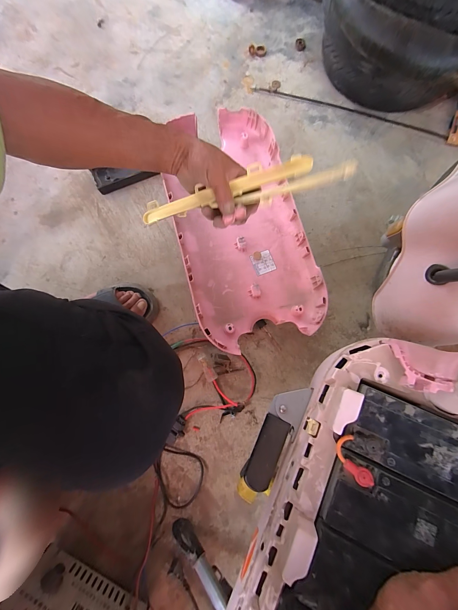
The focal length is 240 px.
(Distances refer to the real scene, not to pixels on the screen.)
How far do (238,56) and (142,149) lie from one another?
0.662 m

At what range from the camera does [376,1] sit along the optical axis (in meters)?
0.533

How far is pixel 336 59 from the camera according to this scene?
26.06 inches

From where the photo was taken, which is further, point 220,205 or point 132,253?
point 132,253

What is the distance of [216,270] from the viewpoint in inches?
20.78

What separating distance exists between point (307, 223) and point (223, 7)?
2.480 feet

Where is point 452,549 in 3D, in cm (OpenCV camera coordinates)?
(22.1, 24.1, 24.2)

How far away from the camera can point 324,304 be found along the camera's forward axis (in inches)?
19.36

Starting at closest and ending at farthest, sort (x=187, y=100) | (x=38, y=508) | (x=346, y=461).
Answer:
(x=346, y=461)
(x=38, y=508)
(x=187, y=100)

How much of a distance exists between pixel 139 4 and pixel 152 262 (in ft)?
2.681

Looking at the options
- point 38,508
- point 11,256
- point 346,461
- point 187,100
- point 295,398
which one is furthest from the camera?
point 187,100

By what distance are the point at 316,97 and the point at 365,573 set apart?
0.975m

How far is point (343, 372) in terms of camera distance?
306mm

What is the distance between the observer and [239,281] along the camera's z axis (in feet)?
1.729

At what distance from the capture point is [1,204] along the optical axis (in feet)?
1.985

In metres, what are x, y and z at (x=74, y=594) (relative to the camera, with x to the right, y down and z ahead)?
(-0.269, 0.504, 0.426)

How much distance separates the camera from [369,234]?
63.3 cm

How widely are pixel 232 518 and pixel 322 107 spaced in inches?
41.17

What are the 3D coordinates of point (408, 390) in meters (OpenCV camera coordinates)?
(0.214, 0.102, 0.292)

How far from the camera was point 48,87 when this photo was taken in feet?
0.912

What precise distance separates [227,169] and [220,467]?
563 mm
